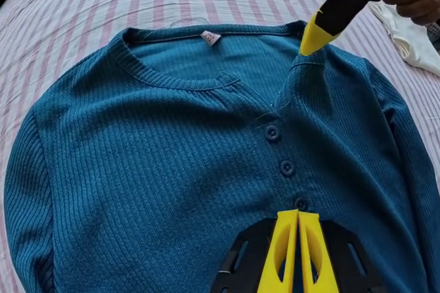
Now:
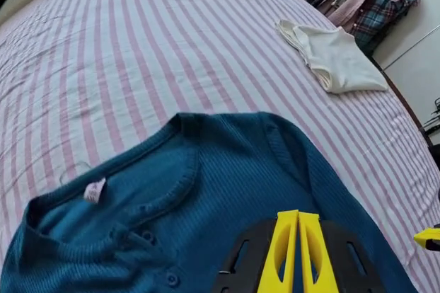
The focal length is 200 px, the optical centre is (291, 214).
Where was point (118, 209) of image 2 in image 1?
[228, 62]
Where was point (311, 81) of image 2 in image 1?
[392, 47]
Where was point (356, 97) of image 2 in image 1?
[425, 75]
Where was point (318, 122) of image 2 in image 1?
[398, 77]
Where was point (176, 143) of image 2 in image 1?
[291, 38]
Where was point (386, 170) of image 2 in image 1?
out of view
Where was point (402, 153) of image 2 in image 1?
out of view
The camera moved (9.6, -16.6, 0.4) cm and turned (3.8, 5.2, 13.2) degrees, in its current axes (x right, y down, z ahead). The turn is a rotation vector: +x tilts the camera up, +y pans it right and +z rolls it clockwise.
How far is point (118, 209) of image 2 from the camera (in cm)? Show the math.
In image 1: (228, 62)
Lens distortion: too large to triangulate
Depth ≈ 22.0 cm
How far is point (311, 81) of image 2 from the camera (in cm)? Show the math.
In image 1: (392, 47)
Lens distortion: too large to triangulate
Depth ≈ 50.9 cm
